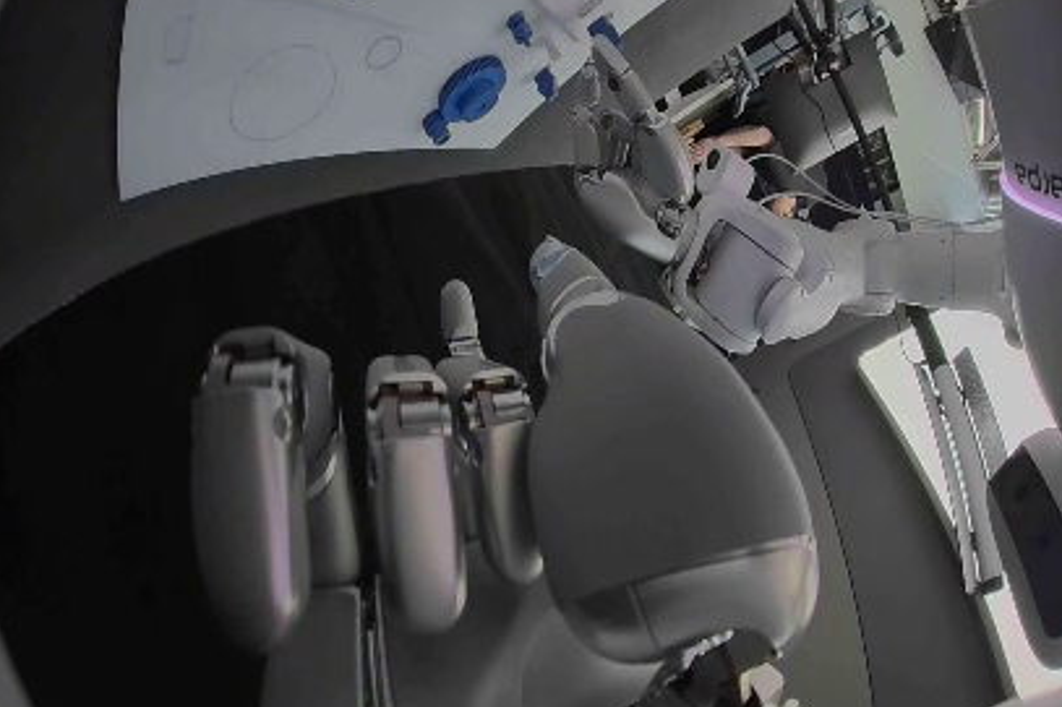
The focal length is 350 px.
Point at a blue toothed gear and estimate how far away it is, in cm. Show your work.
Position in the image: (470, 95)
Endpoints: (425, 127), (503, 69)
Size in the image = sqrt((503 - 425)^2 + (127 - 69)^2) = 97 px
Real size: about 7.5 cm
Depth = focal length * real size / size in the image = 350 * 7.5 / 97 = 27.1 cm
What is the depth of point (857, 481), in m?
1.23
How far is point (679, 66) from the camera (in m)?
0.56
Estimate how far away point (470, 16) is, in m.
0.19
